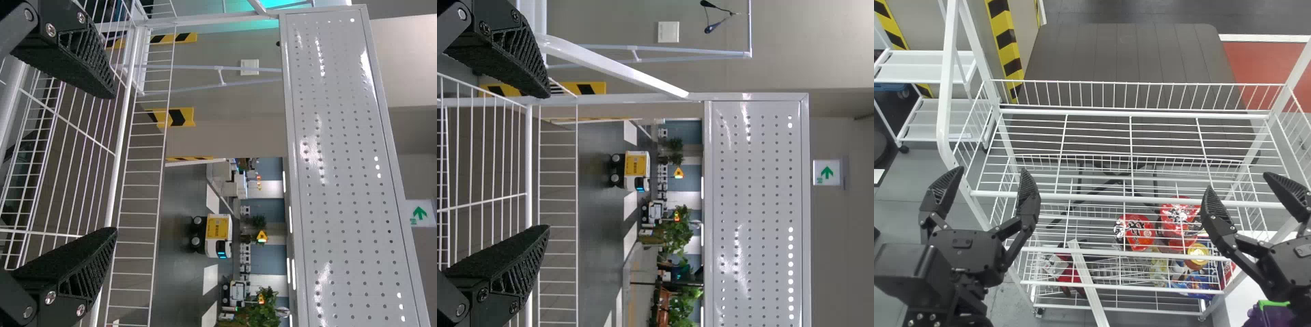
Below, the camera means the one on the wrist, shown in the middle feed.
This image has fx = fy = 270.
How far back from the lens is the perforated white panel at (758, 205)?
Answer: Depth: 49 centimeters.
am i right that the surface at (792, 301) is further from camera than the surface at (772, 79)
Answer: nope
Work out how far the perforated white panel at (758, 205) is from the surface at (595, 75).
Answer: Around 134 centimeters, point to point.
